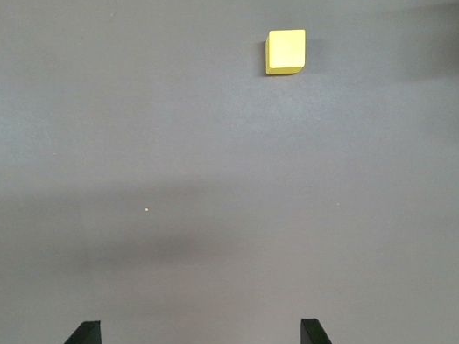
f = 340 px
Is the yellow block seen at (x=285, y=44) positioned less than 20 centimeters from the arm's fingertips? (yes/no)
No
